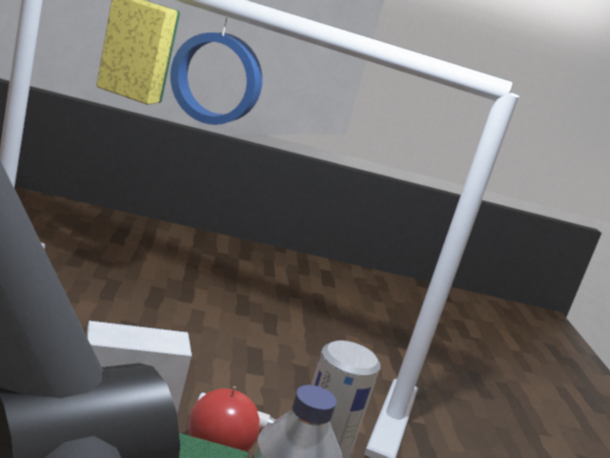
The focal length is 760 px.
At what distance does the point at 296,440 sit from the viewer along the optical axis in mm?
539

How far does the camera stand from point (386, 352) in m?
0.983

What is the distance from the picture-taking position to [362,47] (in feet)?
2.378

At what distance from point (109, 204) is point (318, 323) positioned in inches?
16.19

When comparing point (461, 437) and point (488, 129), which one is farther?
point (461, 437)

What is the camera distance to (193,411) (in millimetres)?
682

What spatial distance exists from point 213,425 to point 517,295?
30.39 inches

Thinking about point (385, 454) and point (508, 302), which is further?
point (508, 302)

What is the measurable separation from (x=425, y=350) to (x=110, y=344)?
1.061ft

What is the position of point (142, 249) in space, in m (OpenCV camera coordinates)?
(-0.231, 0.029, 1.085)

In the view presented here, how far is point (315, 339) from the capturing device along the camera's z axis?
96.6 centimetres

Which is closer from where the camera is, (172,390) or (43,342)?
(43,342)

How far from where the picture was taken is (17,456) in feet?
1.150

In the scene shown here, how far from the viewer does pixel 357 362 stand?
646mm

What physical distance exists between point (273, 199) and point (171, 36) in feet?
1.526

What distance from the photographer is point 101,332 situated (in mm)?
667

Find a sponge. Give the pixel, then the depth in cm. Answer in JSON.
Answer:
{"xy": [137, 50], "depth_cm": 77.2}

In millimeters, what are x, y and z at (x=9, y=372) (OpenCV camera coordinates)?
(-143, 69, 371)
